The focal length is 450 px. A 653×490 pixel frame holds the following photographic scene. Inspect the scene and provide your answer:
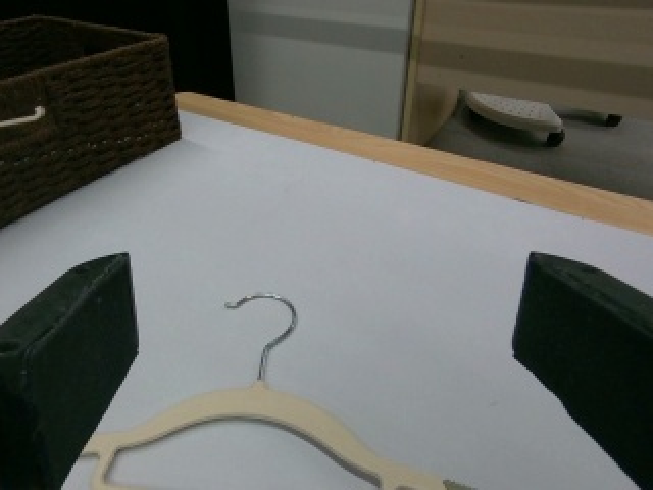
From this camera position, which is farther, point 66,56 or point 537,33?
point 537,33

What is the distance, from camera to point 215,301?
321 mm

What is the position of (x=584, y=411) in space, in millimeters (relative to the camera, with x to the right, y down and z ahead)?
(46, 30, 84)

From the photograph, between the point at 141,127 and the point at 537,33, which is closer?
the point at 141,127

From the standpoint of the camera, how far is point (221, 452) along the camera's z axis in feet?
0.765

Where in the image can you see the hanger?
(262, 403)

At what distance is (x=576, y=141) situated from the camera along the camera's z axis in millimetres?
1802

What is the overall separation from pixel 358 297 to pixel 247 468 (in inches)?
5.56

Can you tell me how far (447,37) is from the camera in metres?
1.359

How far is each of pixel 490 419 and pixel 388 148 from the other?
36.4 cm

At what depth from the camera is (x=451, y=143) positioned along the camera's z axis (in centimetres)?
179.9

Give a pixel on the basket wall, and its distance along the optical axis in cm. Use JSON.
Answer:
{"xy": [7, 174], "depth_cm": 36.9}

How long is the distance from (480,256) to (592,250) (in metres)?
0.088

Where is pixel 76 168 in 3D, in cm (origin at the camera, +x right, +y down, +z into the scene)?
(-25.3, -7.8, 42.6)

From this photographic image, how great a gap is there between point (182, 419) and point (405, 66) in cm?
141.6

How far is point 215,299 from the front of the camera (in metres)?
0.322

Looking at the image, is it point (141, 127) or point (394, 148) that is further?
point (394, 148)

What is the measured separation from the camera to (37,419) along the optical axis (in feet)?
0.191

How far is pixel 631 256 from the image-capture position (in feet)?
1.188
